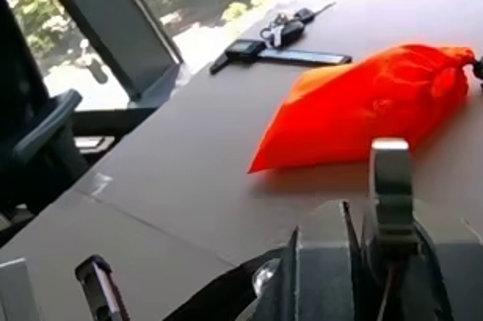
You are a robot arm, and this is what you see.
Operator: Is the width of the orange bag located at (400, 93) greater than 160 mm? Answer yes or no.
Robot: no
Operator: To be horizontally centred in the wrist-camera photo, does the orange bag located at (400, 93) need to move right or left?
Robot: left
